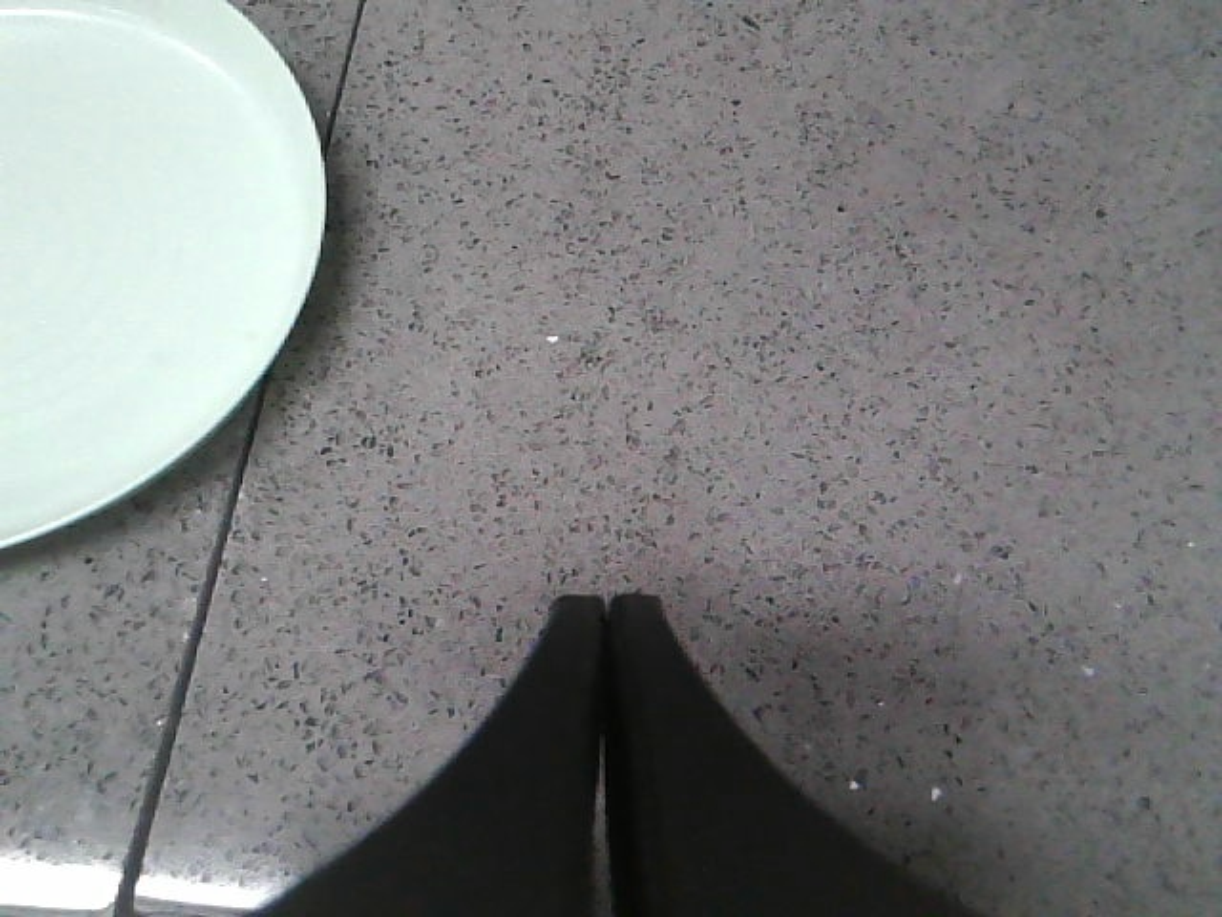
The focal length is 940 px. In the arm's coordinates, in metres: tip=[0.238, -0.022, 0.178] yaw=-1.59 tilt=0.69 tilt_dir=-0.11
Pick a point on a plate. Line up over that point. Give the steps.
Plate: at (163, 190)
Where the gripper would land: (555, 697)
Error right in the picture ≈ -0.111 m
Error up in the picture ≈ 0.132 m
Picture right, in the arm's axes = (cos(yaw), sin(yaw)) = (cos(-1.59), sin(-1.59)) = (-0.019, -1.000)
Picture up, in the arm's axes = (-sin(yaw), cos(yaw)) = (1.000, -0.019)
Move = error right × picture right + error up × picture up = -0.111 × (-0.019, -1.000) + 0.132 × (1.000, -0.019) = (0.134, 0.108) m
Target = tip + move = (0.238, -0.022) + (0.134, 0.108) = (0.372, 0.086) m
Distance to move = √(0.134² + 0.108²) = 0.172 m
Already lined up (within 0.02 m)? 0.172 ≥ 0.02, so no
